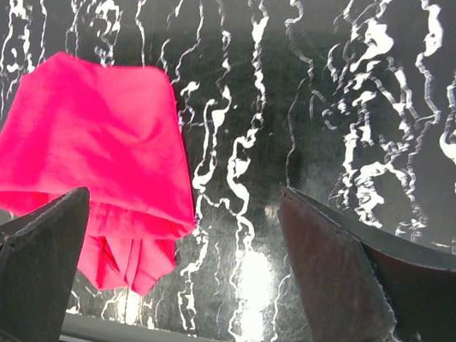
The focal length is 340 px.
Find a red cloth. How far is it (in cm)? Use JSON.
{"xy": [95, 126], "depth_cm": 33.9}
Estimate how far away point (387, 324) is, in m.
0.07
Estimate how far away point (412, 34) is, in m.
0.35
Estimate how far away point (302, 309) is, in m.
0.36
